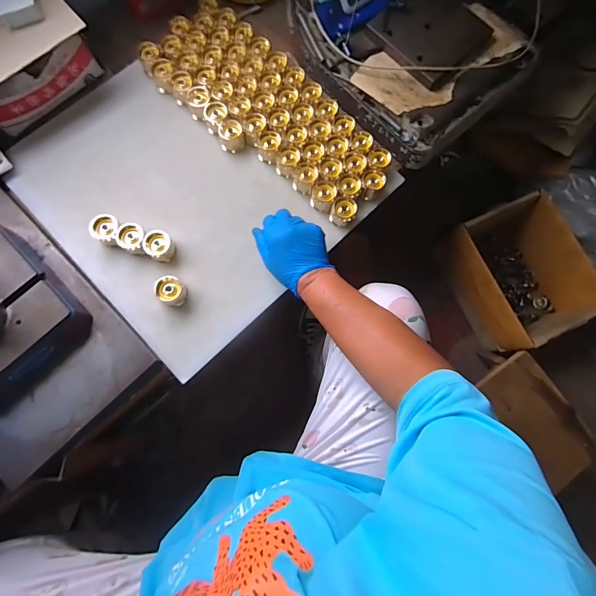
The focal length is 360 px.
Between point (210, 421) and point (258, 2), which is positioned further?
point (210, 421)

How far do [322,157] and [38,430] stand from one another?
0.59m

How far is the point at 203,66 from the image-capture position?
2.055ft

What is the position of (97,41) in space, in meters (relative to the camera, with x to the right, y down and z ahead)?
(-0.387, -0.495, 0.689)

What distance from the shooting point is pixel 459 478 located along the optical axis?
0.27m

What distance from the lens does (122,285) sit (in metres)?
0.56

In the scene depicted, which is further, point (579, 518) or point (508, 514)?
point (579, 518)

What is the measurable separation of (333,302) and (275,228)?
13.1cm

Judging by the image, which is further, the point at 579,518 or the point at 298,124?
the point at 579,518

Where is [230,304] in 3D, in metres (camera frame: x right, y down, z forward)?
(-0.109, 0.011, 0.573)

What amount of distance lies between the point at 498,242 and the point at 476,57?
1.741 feet

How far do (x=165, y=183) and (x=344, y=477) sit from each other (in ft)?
1.81

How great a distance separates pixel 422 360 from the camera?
1.325ft

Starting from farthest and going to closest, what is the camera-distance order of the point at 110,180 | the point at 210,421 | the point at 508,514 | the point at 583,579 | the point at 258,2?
the point at 210,421, the point at 258,2, the point at 110,180, the point at 508,514, the point at 583,579

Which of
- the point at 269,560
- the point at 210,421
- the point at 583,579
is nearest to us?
the point at 583,579

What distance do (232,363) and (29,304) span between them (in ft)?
1.66

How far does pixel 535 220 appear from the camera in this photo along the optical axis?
95.3 cm

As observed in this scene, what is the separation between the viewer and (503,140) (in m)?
1.04

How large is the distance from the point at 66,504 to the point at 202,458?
300 mm

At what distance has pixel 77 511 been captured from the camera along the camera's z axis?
813 mm

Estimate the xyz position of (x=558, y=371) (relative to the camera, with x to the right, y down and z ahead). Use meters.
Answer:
(0.743, 0.210, 1.017)

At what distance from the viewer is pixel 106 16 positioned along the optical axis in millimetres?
672

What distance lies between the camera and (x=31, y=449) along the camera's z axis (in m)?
0.49
